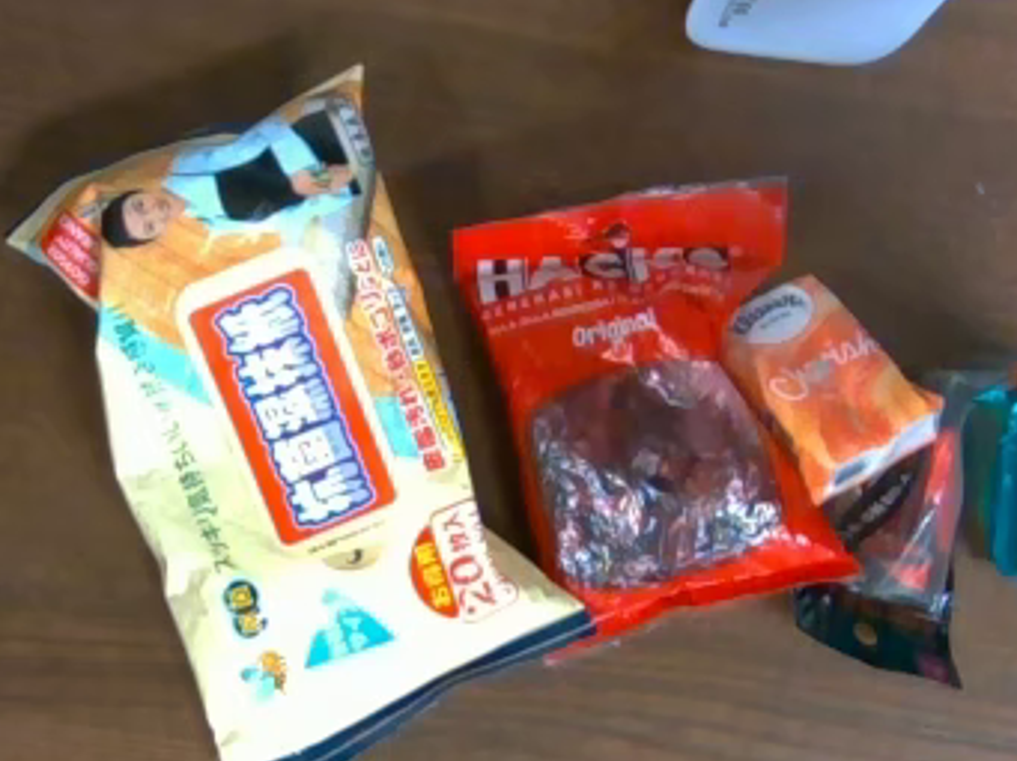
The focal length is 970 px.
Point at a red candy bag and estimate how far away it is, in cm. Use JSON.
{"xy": [609, 282], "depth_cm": 33.5}
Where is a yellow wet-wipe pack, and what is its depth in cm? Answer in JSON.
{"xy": [353, 595], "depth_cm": 32.9}
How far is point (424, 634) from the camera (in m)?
0.33
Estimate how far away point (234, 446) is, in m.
0.33
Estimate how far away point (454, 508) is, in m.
0.33
